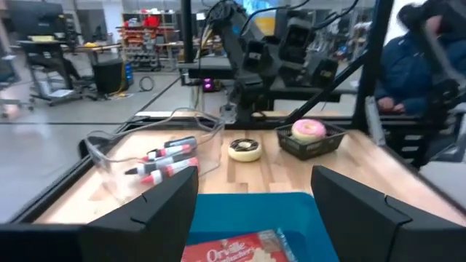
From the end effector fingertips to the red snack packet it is 24.7cm.
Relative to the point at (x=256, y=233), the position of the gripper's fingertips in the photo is higher.
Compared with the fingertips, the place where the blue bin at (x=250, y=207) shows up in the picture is lower.
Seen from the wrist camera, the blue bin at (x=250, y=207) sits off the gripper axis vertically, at 17.1cm down.
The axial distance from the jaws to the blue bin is 19.8cm.
